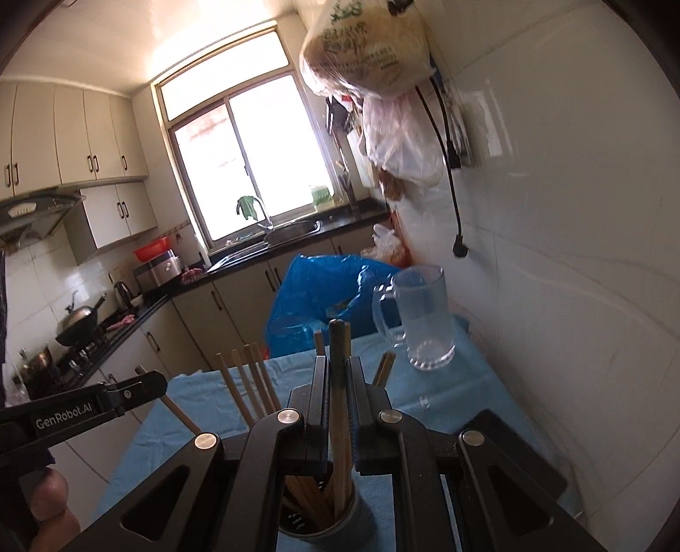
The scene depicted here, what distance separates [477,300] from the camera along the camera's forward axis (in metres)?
0.587

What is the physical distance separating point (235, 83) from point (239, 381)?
2.177m

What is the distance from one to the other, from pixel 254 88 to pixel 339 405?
2260 mm

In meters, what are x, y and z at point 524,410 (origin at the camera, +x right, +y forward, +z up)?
(0.394, 0.408, -0.273)

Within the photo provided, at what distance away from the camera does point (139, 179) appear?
1.595 m

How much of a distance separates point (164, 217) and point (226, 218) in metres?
0.554

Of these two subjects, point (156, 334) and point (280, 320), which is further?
point (156, 334)

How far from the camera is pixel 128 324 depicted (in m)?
1.070

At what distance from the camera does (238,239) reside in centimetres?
201.0

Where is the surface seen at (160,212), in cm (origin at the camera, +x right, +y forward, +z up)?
(-147.0, 178.9, 54.9)

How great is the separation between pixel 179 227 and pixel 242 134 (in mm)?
884

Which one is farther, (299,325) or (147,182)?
(147,182)

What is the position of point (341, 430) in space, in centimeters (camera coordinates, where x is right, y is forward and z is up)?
(0.1, 10.8, -7.1)

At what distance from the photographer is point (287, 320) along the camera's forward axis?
0.745 m

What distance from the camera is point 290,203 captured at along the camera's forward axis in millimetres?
1953

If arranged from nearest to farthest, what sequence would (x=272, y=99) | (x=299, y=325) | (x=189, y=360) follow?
(x=299, y=325) < (x=189, y=360) < (x=272, y=99)

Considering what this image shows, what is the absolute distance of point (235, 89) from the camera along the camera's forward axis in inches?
63.32

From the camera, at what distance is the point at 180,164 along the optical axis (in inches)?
70.03

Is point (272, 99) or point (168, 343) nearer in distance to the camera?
point (168, 343)

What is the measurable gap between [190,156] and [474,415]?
92.85 inches

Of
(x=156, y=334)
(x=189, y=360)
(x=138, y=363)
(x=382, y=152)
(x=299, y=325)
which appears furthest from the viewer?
(x=189, y=360)

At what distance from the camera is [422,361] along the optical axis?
1.314ft

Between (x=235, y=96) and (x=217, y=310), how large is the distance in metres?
1.648
